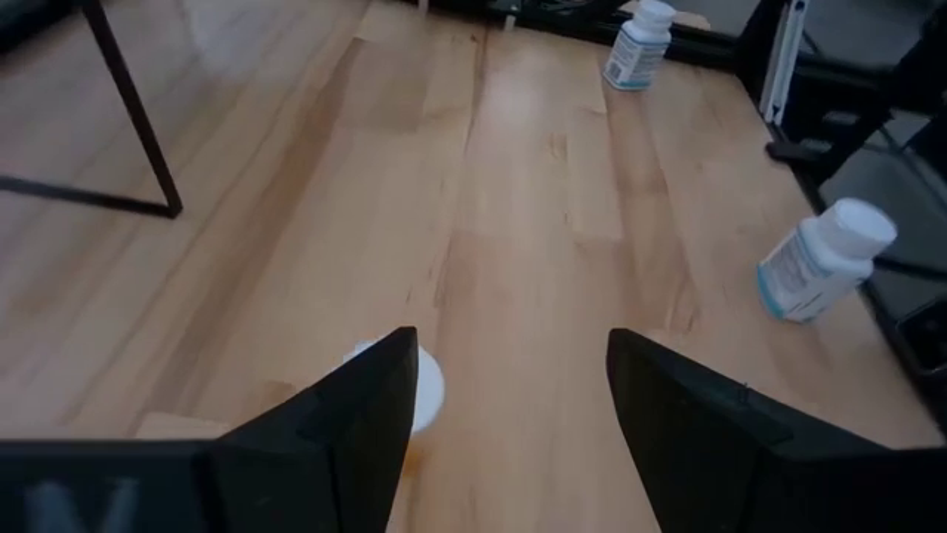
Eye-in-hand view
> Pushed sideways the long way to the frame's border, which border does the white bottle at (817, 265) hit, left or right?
left
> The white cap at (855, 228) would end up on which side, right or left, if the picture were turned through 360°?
right
